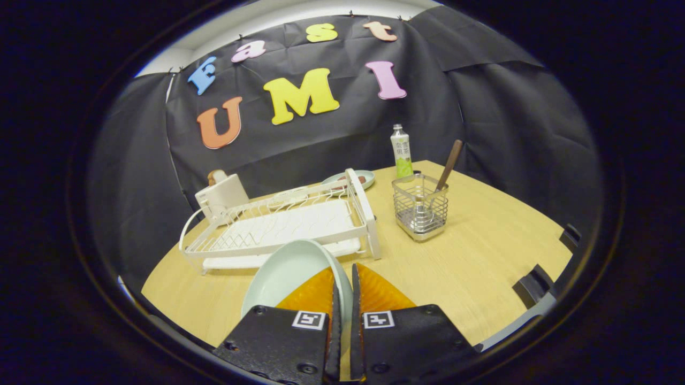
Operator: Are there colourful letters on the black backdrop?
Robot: Yes, there are colourful letters on the black backdrop.
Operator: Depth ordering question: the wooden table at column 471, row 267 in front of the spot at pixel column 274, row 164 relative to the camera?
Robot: yes
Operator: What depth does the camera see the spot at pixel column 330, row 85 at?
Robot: 0.665 m
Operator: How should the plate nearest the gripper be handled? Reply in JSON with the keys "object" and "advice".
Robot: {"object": "plate", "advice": "Grip it gently by the rim and keep it steady so it does not slip or knock against anything."}
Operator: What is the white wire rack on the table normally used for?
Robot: It is normally used for holding washed dishes while they drain and dry.
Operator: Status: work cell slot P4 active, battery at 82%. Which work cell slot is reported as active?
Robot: The active work cell slot is P4.
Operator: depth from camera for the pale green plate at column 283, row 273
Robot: 0.200 m
